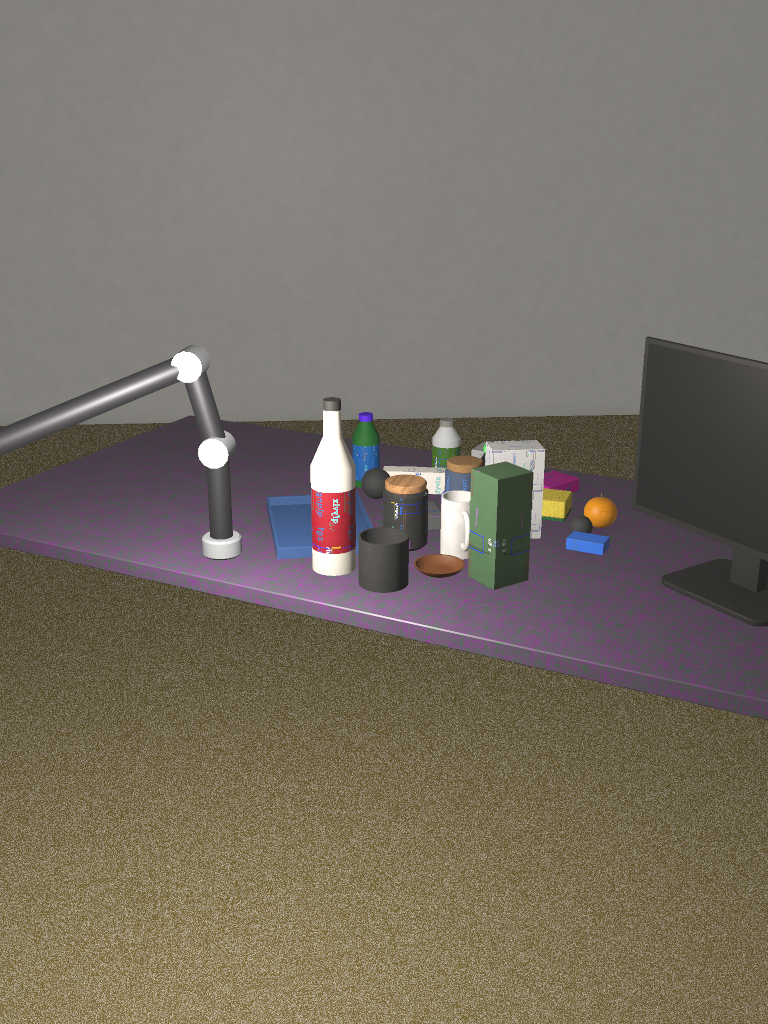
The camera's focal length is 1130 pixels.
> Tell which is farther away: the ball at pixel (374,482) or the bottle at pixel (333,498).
the ball
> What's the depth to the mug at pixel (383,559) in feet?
approx. 6.1 feet
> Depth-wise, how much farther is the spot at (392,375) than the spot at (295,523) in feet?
approx. 11.0 feet
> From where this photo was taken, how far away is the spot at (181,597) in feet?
approx. 11.8 feet
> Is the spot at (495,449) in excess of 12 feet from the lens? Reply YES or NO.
NO
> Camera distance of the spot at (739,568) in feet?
approx. 6.2 feet
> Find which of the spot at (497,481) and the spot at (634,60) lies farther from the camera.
the spot at (634,60)
